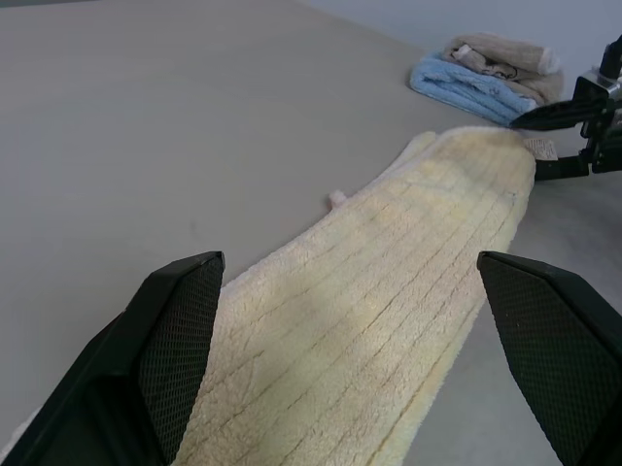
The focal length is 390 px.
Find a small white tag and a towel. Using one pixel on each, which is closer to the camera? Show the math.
Small white tag: pixel (542, 148), depth ≈ 39.4 cm
Towel: pixel (484, 96), depth ≈ 49.7 cm
Depths: 39.4 < 49.7
Closer: small white tag
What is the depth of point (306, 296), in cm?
20.7
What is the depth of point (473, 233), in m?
0.29
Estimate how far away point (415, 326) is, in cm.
21.3
